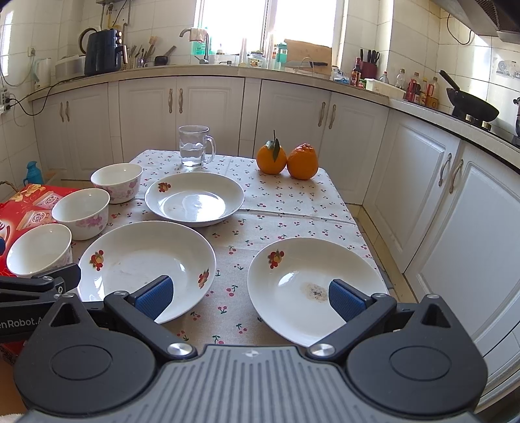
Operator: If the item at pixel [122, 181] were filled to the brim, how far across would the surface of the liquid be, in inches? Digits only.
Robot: 4.0
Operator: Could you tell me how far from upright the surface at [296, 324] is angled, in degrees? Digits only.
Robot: 87
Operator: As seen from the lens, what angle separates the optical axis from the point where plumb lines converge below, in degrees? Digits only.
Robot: 59
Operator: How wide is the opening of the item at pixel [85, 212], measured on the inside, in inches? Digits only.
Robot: 4.0
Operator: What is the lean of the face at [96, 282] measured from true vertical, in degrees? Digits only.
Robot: 50
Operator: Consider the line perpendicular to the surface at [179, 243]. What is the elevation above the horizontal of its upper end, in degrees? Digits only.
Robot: 45
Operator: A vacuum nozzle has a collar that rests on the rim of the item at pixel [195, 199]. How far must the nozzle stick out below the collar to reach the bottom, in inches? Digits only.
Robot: 1.1
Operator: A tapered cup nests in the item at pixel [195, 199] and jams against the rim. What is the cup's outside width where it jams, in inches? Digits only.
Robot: 6.4
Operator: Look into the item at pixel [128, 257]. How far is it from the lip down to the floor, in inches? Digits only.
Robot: 1.1
